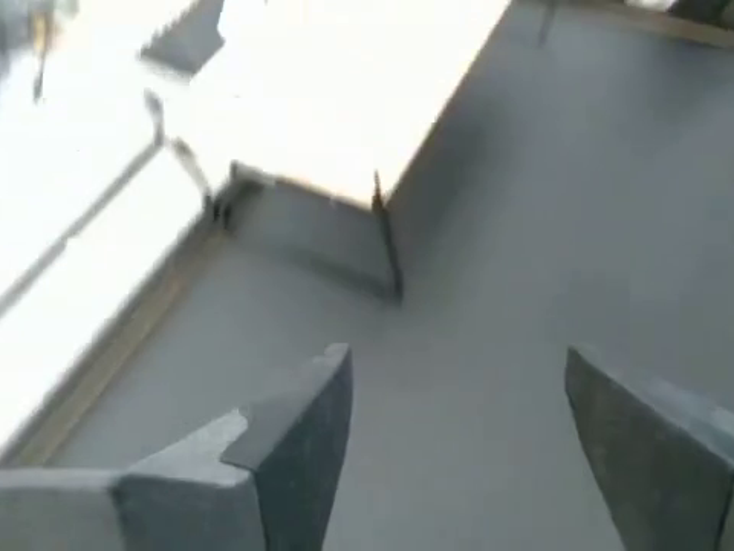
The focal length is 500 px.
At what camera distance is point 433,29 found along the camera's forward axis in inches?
16.53

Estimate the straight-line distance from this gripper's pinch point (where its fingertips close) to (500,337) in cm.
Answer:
34.0

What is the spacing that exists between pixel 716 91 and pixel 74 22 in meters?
2.691

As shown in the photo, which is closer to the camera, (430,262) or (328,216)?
(430,262)

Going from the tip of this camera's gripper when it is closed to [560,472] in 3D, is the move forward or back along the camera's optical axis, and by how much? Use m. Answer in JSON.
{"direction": "forward", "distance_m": 0.261}

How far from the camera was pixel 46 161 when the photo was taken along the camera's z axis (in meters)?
1.947

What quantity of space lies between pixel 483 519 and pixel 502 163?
352 millimetres

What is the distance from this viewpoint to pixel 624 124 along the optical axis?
0.524m

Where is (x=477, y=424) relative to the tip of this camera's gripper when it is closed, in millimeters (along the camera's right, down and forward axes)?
(71, 102, 290)

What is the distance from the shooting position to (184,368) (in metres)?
0.469

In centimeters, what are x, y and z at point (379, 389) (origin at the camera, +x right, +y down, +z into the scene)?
(1.2, 9.8, 42.7)

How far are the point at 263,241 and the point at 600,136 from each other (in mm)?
380

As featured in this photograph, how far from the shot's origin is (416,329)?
0.450 meters

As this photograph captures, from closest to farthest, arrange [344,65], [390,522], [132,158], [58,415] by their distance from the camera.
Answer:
[390,522]
[344,65]
[58,415]
[132,158]

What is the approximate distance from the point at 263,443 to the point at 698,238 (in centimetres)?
50.7

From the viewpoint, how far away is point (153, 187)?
5.894 feet

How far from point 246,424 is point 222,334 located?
0.429 m

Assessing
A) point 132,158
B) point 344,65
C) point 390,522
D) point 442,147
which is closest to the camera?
point 390,522

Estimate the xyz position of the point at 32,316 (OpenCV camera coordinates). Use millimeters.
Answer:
(-1022, 125, 1613)

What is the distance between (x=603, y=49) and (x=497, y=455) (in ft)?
1.655

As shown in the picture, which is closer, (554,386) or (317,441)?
(317,441)

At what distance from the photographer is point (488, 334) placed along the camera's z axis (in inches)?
17.13

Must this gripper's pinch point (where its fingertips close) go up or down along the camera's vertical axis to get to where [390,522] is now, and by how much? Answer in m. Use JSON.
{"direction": "down", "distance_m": 0.168}

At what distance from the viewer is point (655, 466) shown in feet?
0.224

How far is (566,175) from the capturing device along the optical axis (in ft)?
1.660

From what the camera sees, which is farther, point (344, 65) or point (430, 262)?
point (430, 262)

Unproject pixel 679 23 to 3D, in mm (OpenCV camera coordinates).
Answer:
(384, -310, 571)
